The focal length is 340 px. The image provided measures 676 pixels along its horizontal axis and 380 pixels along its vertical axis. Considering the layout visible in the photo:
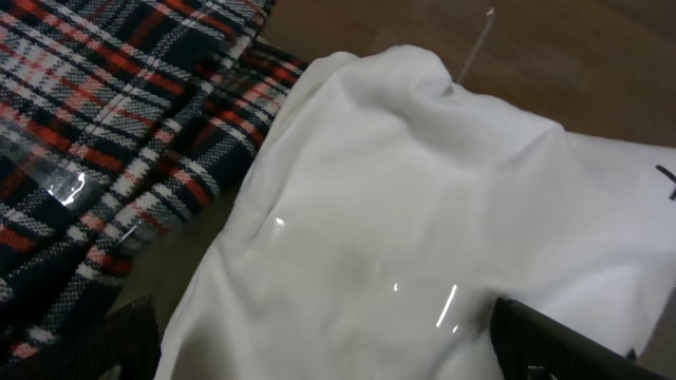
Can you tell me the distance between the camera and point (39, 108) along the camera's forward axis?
0.125 metres

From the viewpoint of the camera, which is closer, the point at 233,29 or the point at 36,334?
the point at 36,334

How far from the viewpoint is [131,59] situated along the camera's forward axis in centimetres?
13.7

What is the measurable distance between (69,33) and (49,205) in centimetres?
7.0

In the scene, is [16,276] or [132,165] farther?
[132,165]

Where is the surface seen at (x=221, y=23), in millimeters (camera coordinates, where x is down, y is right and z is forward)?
(-74, -51, 152)

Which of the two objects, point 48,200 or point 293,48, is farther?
point 293,48

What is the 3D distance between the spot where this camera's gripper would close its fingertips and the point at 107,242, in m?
0.086

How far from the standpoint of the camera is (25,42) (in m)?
0.131

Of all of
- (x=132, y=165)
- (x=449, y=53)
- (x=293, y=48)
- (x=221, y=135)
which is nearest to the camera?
(x=132, y=165)

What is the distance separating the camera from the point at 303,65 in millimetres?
175

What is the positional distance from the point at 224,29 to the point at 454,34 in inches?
7.31

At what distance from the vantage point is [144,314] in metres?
0.085

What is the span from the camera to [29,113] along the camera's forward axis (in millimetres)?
124

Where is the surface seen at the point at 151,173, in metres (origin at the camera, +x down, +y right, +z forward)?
(-0.006, -0.072, 0.133)

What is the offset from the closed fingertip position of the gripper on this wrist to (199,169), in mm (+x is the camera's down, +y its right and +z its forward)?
(-43, -56, 47)

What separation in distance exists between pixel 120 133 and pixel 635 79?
344 mm

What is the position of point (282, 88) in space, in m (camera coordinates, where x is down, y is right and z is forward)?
(-0.049, -0.025, 0.166)

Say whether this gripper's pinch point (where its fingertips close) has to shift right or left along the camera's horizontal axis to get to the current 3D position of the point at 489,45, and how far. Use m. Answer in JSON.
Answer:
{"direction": "right", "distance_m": 0.119}

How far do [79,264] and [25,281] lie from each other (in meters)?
0.014

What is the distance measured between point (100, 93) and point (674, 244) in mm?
209

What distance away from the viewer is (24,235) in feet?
0.367

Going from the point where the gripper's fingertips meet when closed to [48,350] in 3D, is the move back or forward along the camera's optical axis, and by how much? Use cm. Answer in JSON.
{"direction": "back", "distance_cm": 3.2}

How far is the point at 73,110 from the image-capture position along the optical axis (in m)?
0.127

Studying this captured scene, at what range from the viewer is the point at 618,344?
0.104 metres

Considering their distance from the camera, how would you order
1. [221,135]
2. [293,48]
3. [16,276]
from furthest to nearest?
[293,48] → [221,135] → [16,276]

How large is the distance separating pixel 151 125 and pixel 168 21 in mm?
48
